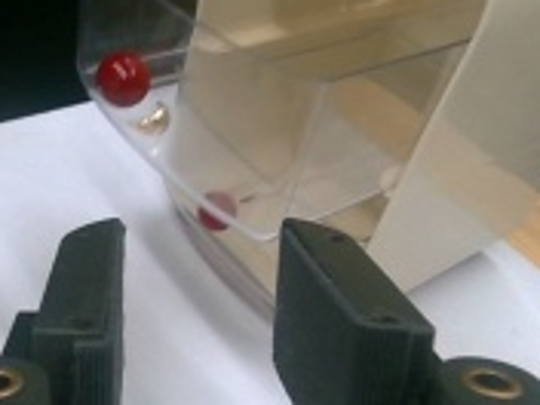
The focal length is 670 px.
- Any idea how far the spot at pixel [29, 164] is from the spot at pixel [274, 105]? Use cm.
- 23.6 centimeters.
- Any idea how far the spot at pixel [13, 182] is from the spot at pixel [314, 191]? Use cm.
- 21.7 centimeters.
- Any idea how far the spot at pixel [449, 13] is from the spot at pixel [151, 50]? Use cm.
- 22.8 centimeters.
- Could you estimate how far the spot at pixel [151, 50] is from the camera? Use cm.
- 20.5 centimeters.
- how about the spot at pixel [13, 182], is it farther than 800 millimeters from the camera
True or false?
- False.
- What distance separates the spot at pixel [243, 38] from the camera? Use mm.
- 321 millimeters.
